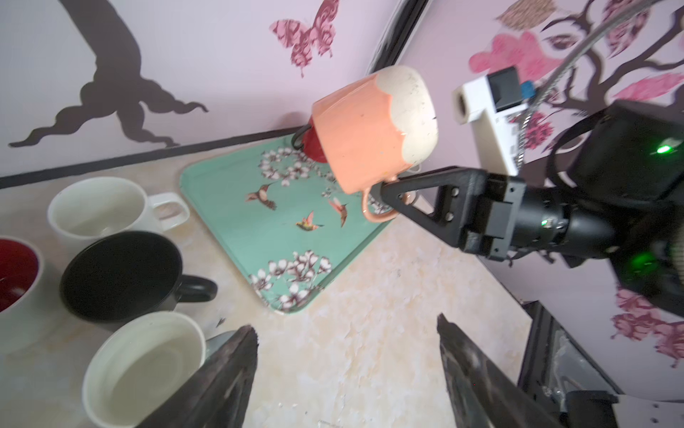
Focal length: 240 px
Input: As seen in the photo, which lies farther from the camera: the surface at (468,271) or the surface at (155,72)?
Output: The surface at (468,271), it's more distant.
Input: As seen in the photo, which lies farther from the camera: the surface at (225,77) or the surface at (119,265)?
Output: The surface at (225,77), it's more distant.
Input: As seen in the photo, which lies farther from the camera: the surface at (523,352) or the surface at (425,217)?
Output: The surface at (523,352), it's more distant.
